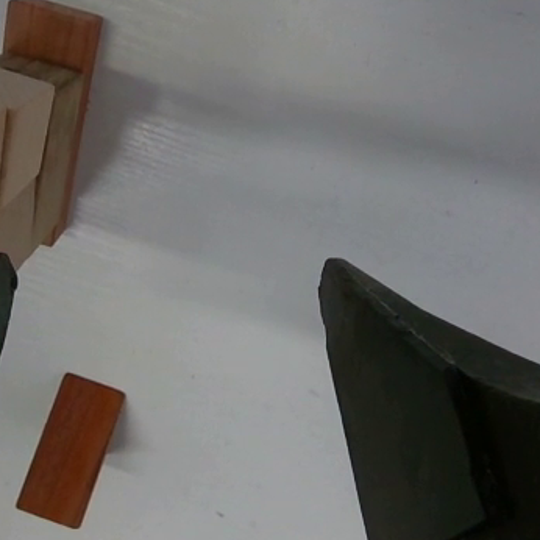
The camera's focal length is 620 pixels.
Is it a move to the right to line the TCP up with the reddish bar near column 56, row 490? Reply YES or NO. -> NO
